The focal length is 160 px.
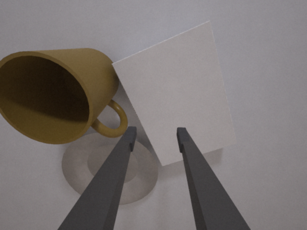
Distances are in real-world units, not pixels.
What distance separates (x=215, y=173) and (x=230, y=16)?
261 millimetres

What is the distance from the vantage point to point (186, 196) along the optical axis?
12.97 inches

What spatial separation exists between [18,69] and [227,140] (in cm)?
25.3

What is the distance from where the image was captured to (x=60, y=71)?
21.1cm

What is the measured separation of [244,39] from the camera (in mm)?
204

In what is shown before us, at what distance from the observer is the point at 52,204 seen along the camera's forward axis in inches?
13.48

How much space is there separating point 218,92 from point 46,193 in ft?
1.279

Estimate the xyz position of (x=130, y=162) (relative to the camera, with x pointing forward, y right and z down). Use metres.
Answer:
(0.287, -0.042, 0.087)

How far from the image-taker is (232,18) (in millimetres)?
195

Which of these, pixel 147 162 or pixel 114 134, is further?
pixel 147 162

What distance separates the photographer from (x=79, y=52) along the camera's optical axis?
0.511 feet

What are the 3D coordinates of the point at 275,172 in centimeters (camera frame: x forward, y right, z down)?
(30.1, 23.7, 11.2)

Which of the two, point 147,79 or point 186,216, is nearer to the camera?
point 147,79

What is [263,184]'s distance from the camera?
1.032 feet

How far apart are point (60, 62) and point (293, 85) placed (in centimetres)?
30.0

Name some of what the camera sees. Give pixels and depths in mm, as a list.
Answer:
- plate (94, 155): 281 mm
- mug (58, 94): 204 mm
- box (179, 93): 193 mm

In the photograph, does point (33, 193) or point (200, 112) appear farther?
point (33, 193)

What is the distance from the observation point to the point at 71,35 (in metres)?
0.204
